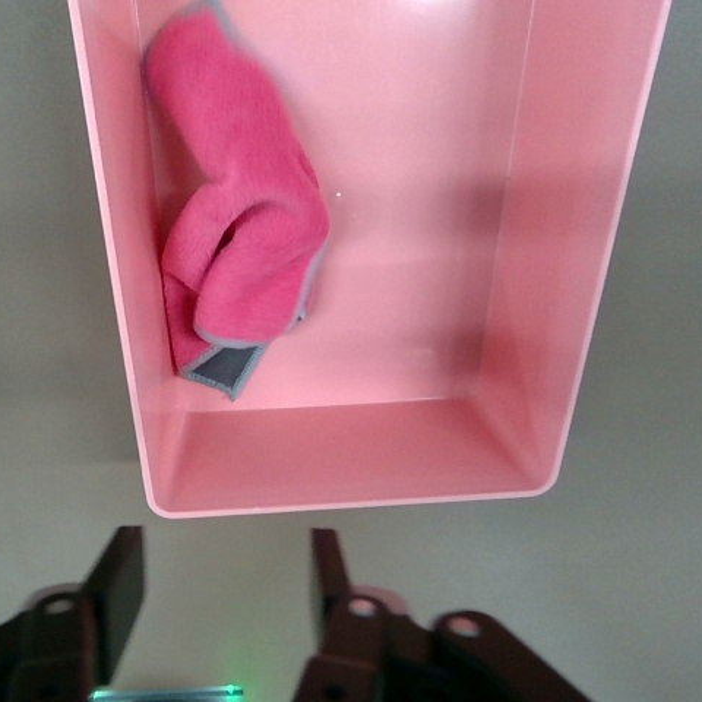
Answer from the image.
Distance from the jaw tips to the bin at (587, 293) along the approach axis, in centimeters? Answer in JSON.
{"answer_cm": 13.7}
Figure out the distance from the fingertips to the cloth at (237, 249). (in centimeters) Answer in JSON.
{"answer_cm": 20.7}
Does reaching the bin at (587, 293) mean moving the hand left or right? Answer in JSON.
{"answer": "right"}
